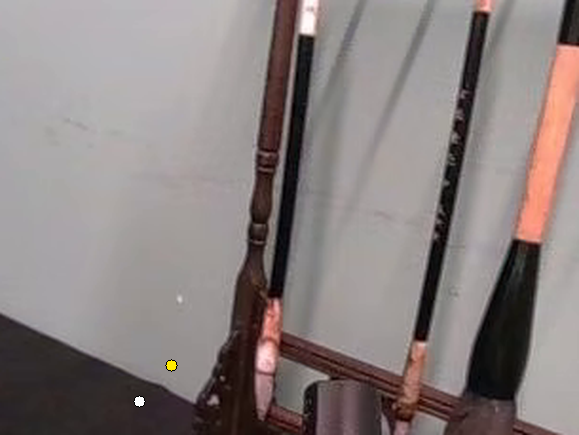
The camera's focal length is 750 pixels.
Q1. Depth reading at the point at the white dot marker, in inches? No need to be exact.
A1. 21 in.

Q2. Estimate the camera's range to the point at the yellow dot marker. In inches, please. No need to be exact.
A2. 22 in.

